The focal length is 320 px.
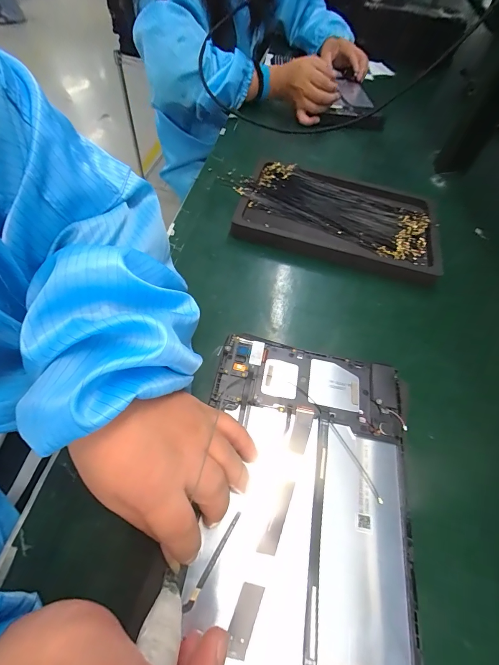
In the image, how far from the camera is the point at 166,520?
6.64 inches

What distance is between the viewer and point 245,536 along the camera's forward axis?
20.5 centimetres

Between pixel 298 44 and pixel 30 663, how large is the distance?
3.583 ft

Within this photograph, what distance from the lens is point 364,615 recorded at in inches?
7.47

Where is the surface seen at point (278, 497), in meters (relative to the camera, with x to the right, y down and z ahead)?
(0.019, 0.111, 0.217)

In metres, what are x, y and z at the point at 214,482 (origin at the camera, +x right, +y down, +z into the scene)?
(-0.020, 0.085, 0.183)

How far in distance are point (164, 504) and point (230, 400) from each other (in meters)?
0.10

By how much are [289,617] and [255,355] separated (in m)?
0.17

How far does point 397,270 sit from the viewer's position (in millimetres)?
367

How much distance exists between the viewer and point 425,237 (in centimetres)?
40.2

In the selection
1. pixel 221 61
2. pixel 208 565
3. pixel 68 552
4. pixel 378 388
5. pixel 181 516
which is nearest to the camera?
pixel 181 516

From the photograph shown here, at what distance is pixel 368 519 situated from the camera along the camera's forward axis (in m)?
0.22

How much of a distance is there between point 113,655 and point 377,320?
0.31 metres

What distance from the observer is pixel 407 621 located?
0.19 metres

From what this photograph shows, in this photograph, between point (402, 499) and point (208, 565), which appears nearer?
point (208, 565)

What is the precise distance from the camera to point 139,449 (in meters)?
0.17

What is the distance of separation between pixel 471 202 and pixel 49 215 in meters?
0.95

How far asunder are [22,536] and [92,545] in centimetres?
4.6

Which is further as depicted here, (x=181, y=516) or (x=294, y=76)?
(x=294, y=76)

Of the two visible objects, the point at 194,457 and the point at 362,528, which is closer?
the point at 194,457

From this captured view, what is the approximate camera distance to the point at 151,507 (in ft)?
0.55

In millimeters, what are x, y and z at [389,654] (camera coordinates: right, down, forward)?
(78, 180, 180)

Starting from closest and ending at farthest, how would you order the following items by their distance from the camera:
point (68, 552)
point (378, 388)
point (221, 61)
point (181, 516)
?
1. point (181, 516)
2. point (68, 552)
3. point (378, 388)
4. point (221, 61)
